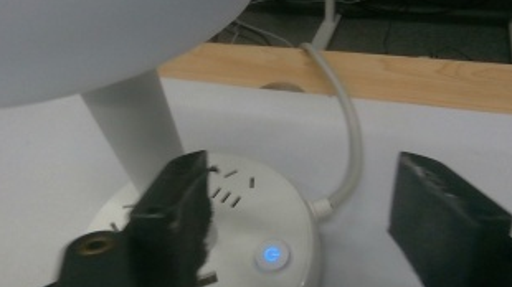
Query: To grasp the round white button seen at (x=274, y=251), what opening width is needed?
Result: Around 15 millimeters across.
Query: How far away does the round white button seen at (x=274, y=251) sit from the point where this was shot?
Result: Around 162 millimeters.
